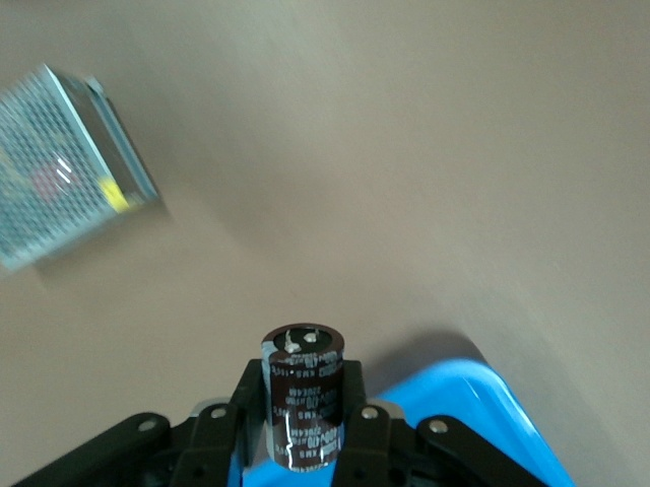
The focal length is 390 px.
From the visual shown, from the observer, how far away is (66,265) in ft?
1.047

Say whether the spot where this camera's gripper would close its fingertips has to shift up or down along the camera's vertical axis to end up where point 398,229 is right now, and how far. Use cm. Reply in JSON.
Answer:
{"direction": "up", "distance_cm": 7.6}

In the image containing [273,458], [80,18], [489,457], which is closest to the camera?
[489,457]

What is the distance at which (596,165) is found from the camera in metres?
0.273

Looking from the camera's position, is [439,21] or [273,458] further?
[439,21]

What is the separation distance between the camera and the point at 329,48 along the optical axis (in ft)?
0.902

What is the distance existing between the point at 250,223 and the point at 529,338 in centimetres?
23.0

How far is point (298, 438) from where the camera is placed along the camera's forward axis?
0.138m

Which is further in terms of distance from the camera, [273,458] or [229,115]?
[229,115]

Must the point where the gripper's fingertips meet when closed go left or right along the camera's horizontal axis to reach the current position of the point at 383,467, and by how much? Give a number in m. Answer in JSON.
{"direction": "right", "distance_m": 0.023}

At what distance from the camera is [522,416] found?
274 millimetres

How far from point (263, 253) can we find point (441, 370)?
0.156 metres

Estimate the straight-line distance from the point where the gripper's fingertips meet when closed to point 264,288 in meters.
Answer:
0.153

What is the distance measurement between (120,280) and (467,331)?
0.914 feet

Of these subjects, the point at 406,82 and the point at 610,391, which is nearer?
the point at 406,82

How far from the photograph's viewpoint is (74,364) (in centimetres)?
33.5

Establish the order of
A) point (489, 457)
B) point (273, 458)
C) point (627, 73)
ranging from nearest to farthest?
point (489, 457) → point (273, 458) → point (627, 73)

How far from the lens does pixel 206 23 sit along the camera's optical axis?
0.279m

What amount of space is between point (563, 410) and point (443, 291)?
13.5cm

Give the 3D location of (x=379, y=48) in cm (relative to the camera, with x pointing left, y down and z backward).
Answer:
(-3.6, -13.9, -27.2)

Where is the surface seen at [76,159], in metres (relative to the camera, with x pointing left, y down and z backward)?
(0.171, -0.060, -0.265)

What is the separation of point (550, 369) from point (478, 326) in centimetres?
6.6

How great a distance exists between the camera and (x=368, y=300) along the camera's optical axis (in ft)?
0.996

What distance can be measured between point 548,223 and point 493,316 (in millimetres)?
79

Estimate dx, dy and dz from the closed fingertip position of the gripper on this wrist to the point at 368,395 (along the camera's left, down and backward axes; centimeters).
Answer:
(-4.3, 5.7, -15.3)

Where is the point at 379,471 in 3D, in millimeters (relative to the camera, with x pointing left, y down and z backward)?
(-11, 49, -86)

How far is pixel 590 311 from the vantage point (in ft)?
0.953
